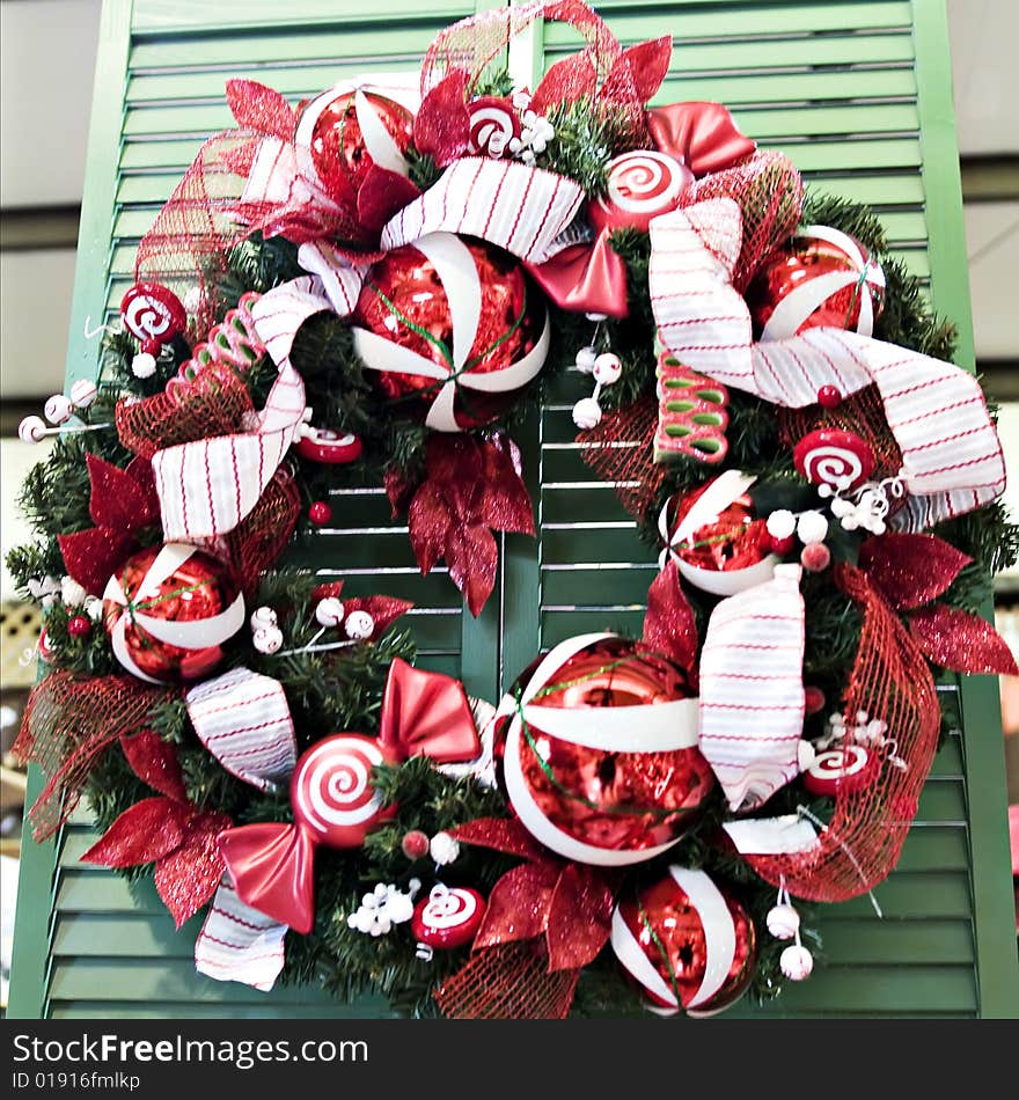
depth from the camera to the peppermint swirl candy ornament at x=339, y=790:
119.8 centimetres.
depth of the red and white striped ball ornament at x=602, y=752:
114.5 centimetres.
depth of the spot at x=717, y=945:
115.5 centimetres.
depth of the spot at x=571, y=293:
127.6 centimetres.
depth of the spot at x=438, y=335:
126.8 centimetres.
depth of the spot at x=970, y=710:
132.3 centimetres.
